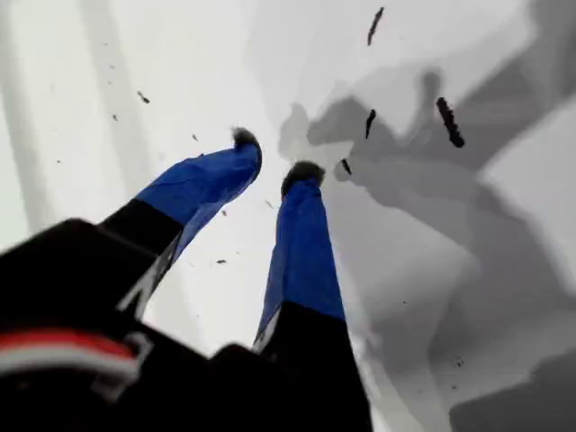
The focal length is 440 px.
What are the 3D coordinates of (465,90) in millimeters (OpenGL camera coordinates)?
(48, 34, -119)

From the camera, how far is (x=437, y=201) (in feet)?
0.44

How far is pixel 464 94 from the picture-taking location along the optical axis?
12.0cm

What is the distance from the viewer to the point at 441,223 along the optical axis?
0.445 ft

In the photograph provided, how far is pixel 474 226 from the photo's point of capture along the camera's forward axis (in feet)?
0.43

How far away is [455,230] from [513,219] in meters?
0.02

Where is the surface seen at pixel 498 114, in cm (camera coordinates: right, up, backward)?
(5.6, 2.7, -11.6)

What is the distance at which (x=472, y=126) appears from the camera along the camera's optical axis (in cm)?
12.1

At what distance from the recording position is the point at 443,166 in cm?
13.0

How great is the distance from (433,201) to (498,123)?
1.13 inches

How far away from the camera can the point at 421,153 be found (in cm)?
13.2

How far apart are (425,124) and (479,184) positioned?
23mm

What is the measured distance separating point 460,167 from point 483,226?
0.02 meters

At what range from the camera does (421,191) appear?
13.6 cm

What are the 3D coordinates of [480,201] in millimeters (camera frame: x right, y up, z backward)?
(56, 4, -127)

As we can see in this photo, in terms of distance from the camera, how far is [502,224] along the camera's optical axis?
0.12 meters

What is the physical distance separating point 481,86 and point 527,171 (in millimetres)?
25
